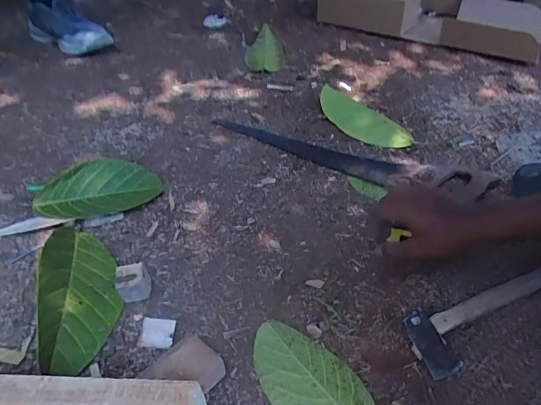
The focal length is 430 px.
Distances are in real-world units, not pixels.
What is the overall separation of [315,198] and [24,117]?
59.6 centimetres

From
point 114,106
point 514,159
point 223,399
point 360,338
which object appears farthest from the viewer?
point 114,106

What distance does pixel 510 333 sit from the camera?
1.658ft

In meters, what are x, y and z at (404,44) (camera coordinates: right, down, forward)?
(0.356, -0.418, 1.124)

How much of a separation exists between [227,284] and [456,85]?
2.418 ft

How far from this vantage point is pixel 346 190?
70.8cm

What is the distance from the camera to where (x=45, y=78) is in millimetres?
1014

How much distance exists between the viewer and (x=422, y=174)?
0.705 metres

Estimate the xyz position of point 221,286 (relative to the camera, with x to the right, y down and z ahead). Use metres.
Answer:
(-0.063, 0.110, 0.568)

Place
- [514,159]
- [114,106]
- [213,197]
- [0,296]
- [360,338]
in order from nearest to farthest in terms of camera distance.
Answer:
1. [360,338]
2. [0,296]
3. [213,197]
4. [514,159]
5. [114,106]

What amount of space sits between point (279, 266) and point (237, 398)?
0.606 feet

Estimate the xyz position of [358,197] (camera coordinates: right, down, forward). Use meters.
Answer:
(0.142, -0.008, 0.691)

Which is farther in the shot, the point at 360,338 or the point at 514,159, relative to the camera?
the point at 514,159

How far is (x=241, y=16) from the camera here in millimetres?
1302

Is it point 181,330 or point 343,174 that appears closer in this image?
point 181,330

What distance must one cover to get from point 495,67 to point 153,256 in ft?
3.124

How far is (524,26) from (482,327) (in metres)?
1.134

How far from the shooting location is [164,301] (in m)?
0.550

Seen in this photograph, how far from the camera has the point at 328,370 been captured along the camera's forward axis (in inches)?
18.50

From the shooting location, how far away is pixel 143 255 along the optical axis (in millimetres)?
603

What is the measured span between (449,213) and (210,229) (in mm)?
337

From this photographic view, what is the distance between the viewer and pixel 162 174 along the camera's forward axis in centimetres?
74.1

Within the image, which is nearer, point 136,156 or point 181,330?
point 181,330
